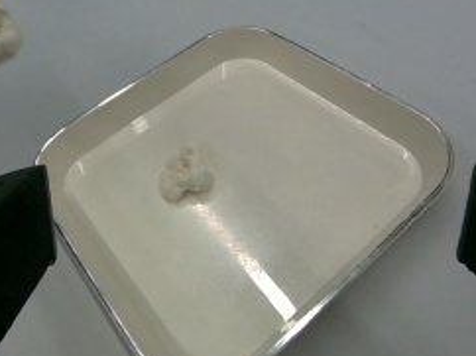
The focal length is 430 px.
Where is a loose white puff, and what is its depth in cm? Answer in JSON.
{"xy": [185, 174], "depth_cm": 19.5}
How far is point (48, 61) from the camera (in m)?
0.297
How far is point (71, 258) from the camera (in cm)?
19.0
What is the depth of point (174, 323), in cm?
16.3
